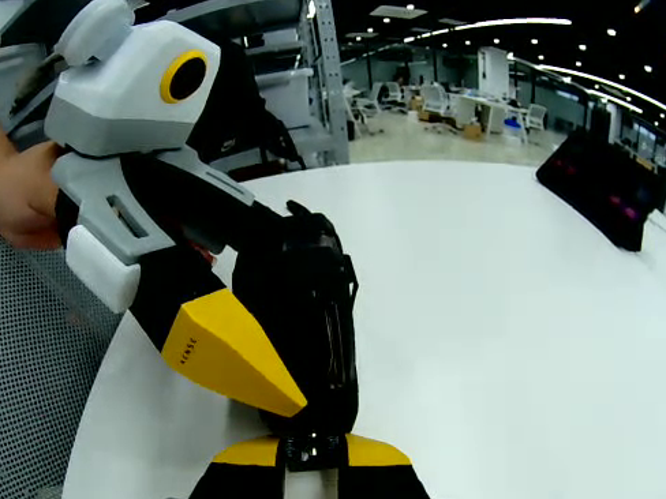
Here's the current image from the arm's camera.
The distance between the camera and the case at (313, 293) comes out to 10.4 cm.
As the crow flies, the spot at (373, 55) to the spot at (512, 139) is 291.3 cm.
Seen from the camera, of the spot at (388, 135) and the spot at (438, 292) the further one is the spot at (388, 135).
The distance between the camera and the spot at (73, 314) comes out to 17.3 cm.
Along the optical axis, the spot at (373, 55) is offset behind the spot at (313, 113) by 324.6 cm.
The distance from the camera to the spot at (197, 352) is 7.8 cm.
